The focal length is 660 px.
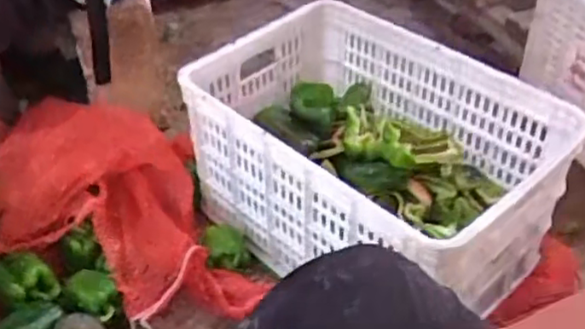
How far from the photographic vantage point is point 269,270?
1069 mm

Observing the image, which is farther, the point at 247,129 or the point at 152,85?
the point at 152,85

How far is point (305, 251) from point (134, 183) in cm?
32.6

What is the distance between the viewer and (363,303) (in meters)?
0.58

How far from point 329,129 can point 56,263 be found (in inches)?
19.73

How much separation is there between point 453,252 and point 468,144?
341 mm

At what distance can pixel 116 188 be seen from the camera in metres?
1.09

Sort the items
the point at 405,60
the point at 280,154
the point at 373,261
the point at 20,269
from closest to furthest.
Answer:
the point at 373,261
the point at 280,154
the point at 20,269
the point at 405,60

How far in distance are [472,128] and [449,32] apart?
0.50 metres

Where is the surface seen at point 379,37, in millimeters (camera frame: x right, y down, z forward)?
(142, -208, 1092)

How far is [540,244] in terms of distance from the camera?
1.04m

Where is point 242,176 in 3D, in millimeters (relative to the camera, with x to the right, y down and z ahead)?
(-76, 19, 1006)

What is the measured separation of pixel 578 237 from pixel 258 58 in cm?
59.6

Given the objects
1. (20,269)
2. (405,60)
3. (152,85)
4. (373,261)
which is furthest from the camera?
(152,85)

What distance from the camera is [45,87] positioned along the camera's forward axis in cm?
142.7

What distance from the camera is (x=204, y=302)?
98.9cm

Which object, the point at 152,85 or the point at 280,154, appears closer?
the point at 280,154

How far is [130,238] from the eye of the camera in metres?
1.04

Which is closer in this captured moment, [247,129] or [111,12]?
[247,129]

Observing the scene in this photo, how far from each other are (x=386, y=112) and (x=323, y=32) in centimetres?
17.6

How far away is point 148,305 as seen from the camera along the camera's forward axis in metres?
0.98

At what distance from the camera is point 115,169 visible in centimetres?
109.5

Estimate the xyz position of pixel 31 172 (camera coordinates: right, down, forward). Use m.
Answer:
(-0.433, 0.013, 1.076)
